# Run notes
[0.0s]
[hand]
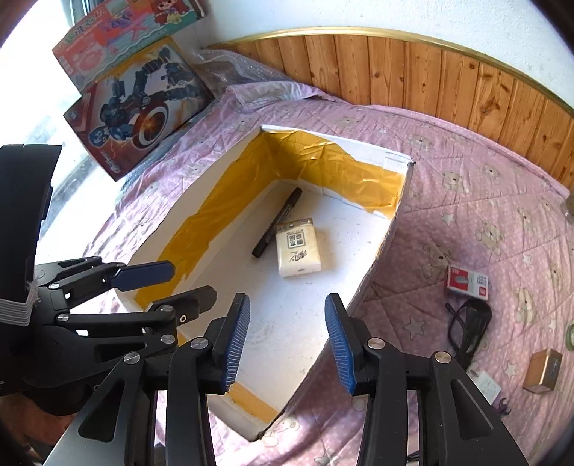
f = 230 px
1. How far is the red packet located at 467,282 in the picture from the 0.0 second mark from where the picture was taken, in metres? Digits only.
0.227
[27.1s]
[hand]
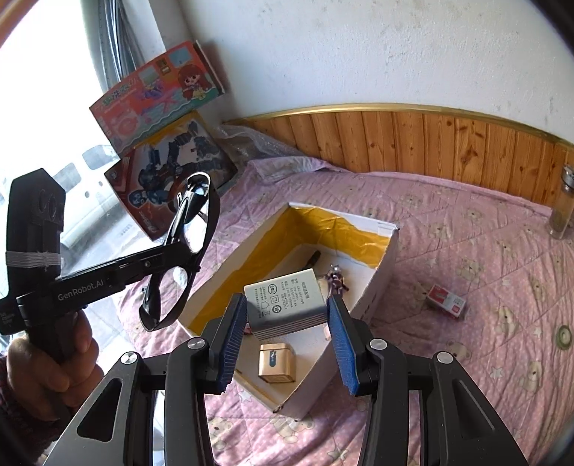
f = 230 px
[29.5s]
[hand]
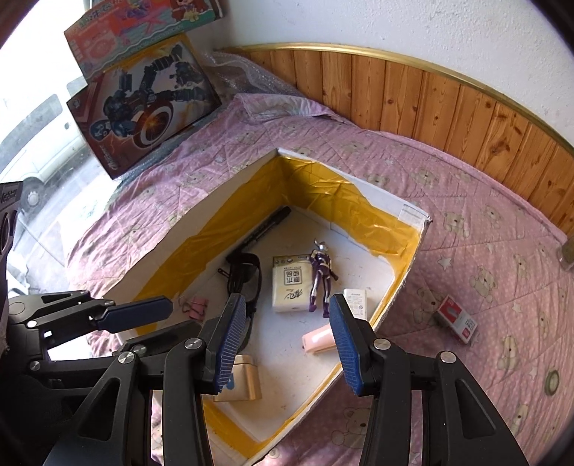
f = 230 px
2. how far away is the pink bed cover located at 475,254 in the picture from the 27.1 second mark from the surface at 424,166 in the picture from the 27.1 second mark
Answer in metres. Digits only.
0.319
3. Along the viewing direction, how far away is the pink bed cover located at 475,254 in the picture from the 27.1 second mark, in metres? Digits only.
0.361
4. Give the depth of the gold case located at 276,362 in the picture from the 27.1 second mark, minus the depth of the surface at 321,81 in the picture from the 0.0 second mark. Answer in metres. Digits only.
-0.281
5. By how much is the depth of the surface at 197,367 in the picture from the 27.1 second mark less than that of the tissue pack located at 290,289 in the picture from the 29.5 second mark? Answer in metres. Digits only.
0.216
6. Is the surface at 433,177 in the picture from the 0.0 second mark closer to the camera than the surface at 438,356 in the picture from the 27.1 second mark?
no
